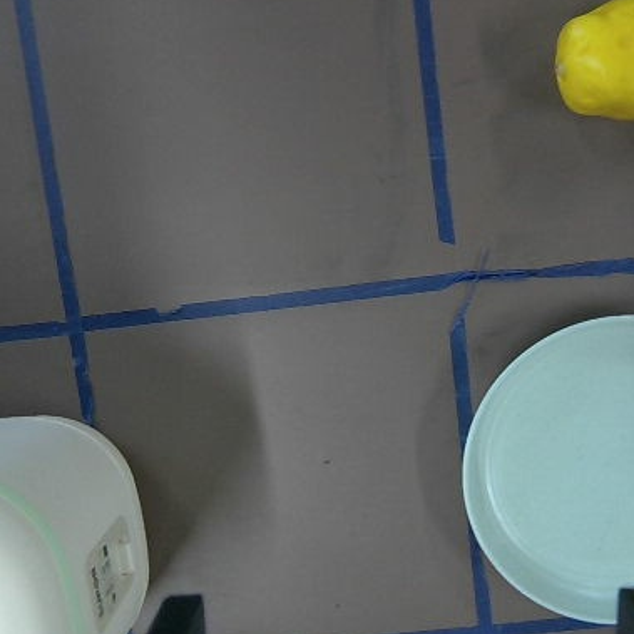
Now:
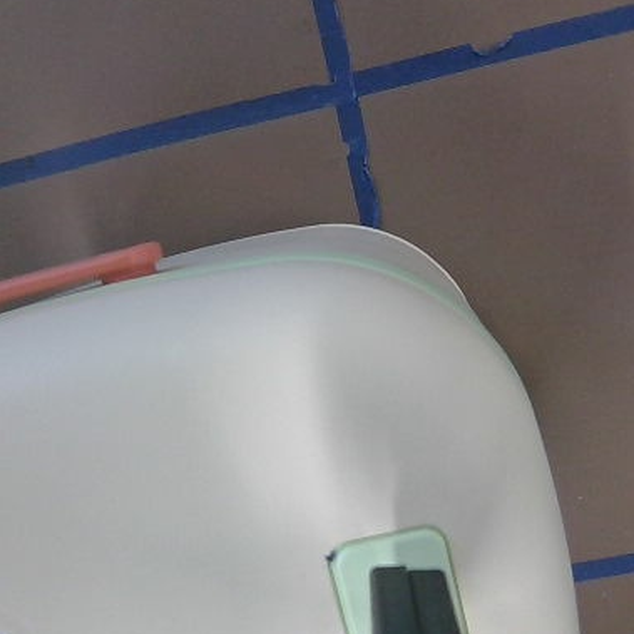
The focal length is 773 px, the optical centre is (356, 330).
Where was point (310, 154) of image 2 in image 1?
[50, 363]
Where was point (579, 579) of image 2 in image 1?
out of view
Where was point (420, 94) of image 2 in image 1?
[122, 334]
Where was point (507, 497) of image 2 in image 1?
[17, 613]
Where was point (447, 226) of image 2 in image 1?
[136, 418]
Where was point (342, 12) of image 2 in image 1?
[76, 280]
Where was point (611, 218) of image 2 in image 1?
[240, 424]
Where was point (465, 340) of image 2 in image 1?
[13, 529]
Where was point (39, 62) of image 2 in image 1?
out of view
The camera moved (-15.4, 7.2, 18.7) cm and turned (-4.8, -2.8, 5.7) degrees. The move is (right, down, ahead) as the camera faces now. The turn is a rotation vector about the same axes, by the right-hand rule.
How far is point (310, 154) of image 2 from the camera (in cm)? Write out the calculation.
Match in image 1: (50, 363)
Lens distortion: small
With the camera's turn undone = (50, 363) rotated by (4.8, 2.8, -5.7) degrees = (95, 326)
Parallax in x = 95 - 310 = -215 px
Pixels from centre = 95 - 356 = -261 px
Depth = (focal length × move right - pixels from centre × move ahead) / parallax = (773 × (-15.4) - (-261) × 18.7) / (-215) = (-11904.2 - (-4880.7)) / (-215) = -7023.5 / (-215) = 32.7 cm
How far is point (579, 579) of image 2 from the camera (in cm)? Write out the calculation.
Match in image 1: out of view, so can't triangulate
Depth by eye ≈ 36.8 cm
